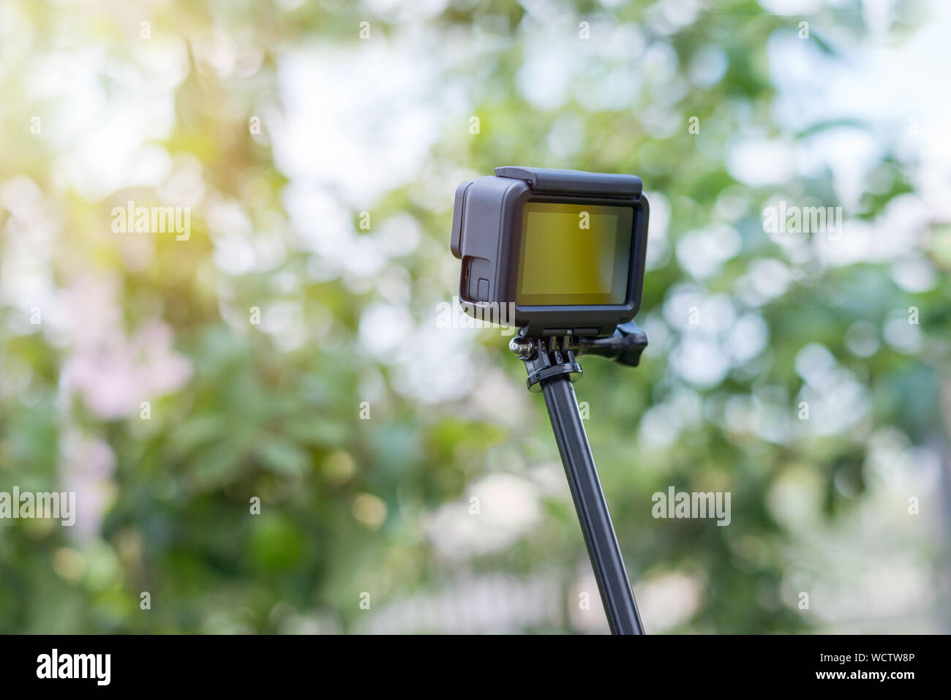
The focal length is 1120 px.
<question>Width across the black action camera housing @ (513, 266), please. [cm]</question>
<answer>7.1</answer>
<question>Work out how far the blank camera screen @ (574, 255) is from the camera's viewpoint. [cm]</question>
<answer>42.7</answer>
<question>Exceeds 2.4 centimeters in width: the blank camera screen @ (574, 255)? Yes or no?</question>
<answer>yes</answer>
<question>What distance separates the black action camera housing @ (513, 266) from the blank camera screen @ (574, 255)? [cm]</question>
<answer>3.4</answer>
